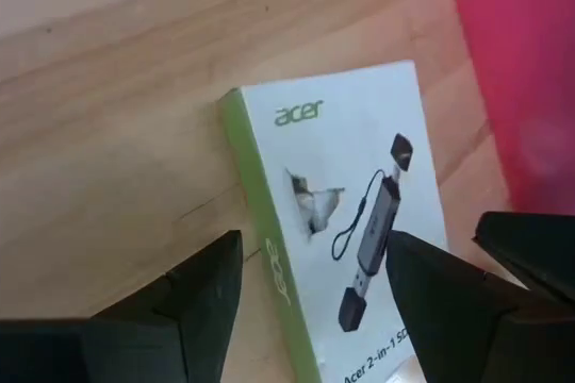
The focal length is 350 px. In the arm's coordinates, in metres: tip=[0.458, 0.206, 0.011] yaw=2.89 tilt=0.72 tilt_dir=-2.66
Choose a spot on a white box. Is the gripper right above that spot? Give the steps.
White box: pixel (349, 217)
Going straight down, the gripper lands at: (313, 246)
Error right in the image ≈ 0.016 m
Error up in the image ≈ 0.009 m
Image right, in the arm's axes = (cos(yaw), sin(yaw)) = (cos(2.89), sin(2.89)) = (-0.969, 0.249)
Image up, in the arm's axes = (-sin(yaw), cos(yaw)) = (-0.249, -0.969)
Move = error right · image right + error up · image up = 0.016 · (-0.969, 0.249) + 0.009 · (-0.249, -0.969) = (-0.018, -0.005) m
New position = tip + move = (0.458, 0.206) + (-0.018, -0.005) = (0.440, 0.201) m
Distance to move = √((-0.018)² + (-0.005)²) = 0.019 m
Lined up (within 0.02 m)? 0.019 < 0.02, so yes
